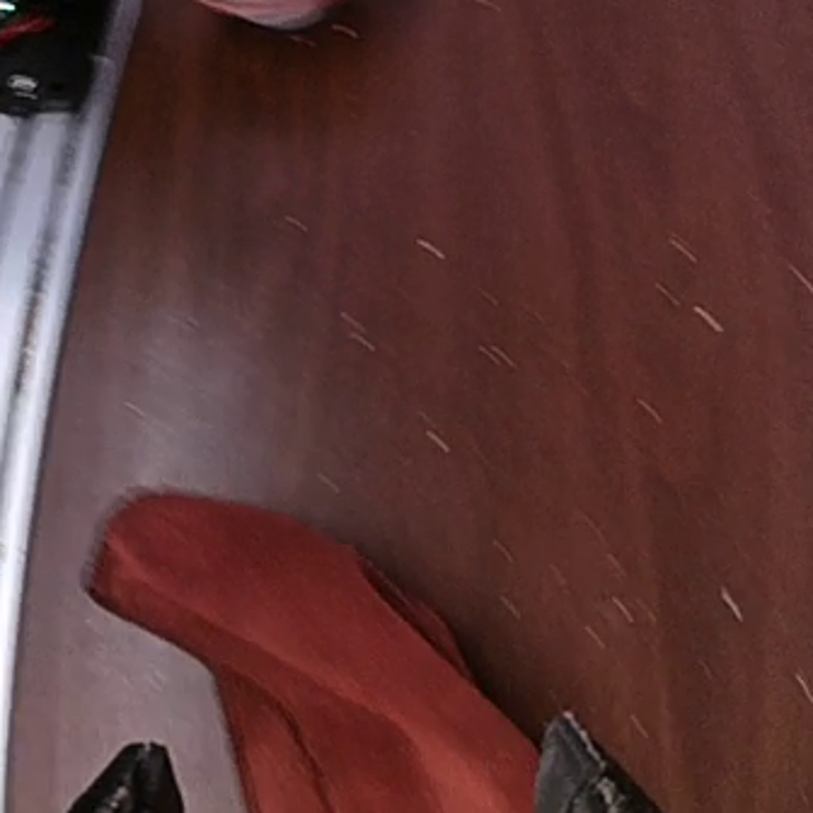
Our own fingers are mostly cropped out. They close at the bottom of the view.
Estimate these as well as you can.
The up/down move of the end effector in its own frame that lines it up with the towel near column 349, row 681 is 11 centimeters down.
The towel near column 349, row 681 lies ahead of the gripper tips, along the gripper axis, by 12 centimeters.
